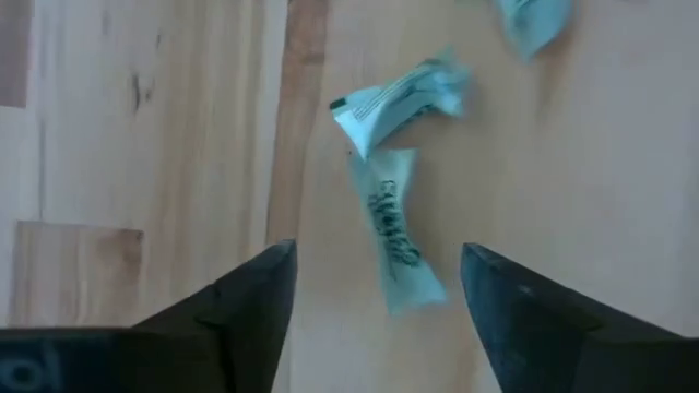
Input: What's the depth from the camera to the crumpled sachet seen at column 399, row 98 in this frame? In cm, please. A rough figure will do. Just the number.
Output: 12
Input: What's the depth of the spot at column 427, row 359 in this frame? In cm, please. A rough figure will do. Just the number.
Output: 14
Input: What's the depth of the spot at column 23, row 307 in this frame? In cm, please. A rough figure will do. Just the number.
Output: 13
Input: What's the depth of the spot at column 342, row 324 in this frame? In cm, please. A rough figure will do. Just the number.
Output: 14
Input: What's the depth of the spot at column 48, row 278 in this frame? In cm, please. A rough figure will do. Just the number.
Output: 13
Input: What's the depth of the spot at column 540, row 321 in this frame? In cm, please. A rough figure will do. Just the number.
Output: 7
